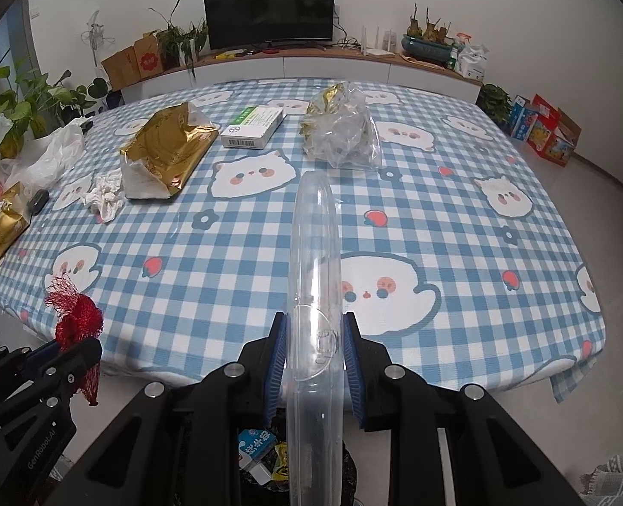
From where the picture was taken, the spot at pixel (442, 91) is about 118 centimeters away.
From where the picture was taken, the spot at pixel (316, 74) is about 120 centimeters away.
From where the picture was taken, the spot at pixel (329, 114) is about 27 centimeters away.
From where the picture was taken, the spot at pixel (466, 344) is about 18 centimeters away.
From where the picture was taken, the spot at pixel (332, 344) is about 12 centimeters away.
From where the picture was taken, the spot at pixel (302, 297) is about 13 centimeters away.
